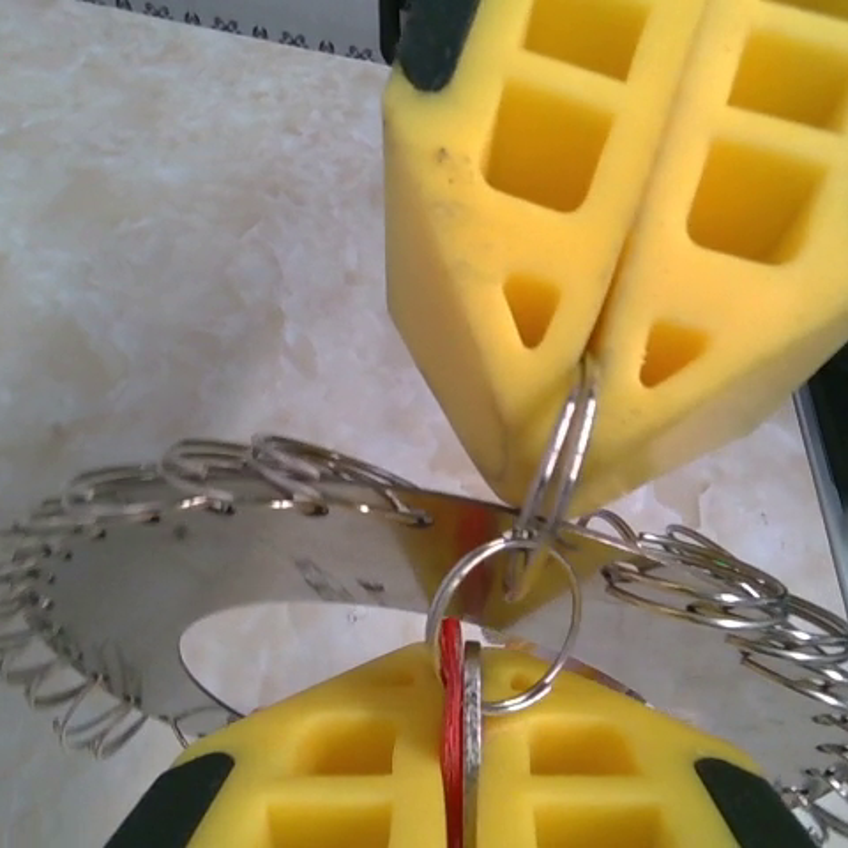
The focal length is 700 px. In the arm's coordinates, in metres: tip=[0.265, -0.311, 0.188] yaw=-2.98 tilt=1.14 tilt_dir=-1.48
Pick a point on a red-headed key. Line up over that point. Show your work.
Red-headed key: at (451, 716)
Spot straight below the gripper: (464, 683)
Offset right in the image ≈ -0.005 m
Offset up in the image ≈ -0.011 m
Image right, in the arm's axes = (cos(yaw), sin(yaw)) = (cos(-2.98), sin(-2.98)) = (-0.987, -0.161)
Image up, in the arm's axes = (-sin(yaw), cos(yaw)) = (0.161, -0.987)
Move = offset right × image right + offset up × image up = -0.005 × (-0.987, -0.161) + (-0.011) × (0.161, -0.987) = (0.003, 0.012) m
Target = tip + move = (0.265, -0.311) + (0.003, 0.012) = (0.268, -0.299) m
Distance to move = √(0.003² + 0.012²) = 0.012 m
Lined up to begin with (within 0.02 m)? 0.012 < 0.02, so yes
